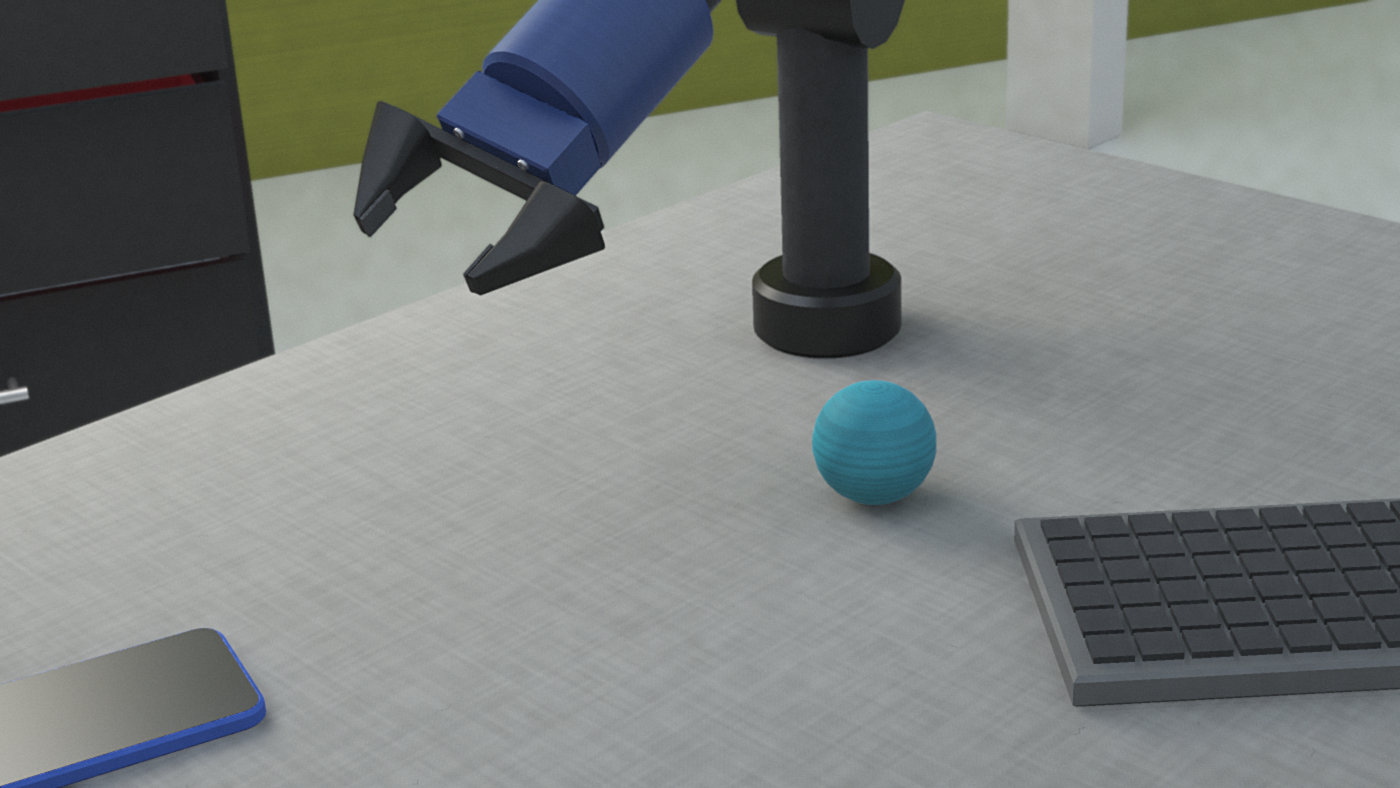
1. From the camera, how far is the ball near (874,442)?
91.6 centimetres.
2. How far does the point at (1313,585) lie from the point of view of this shot?
83.6 centimetres.
3. Say the depth of the point at (662,59).
84.3 centimetres.
4. how far away is the point at (65,738) from the camera in this shot
78.9 centimetres.
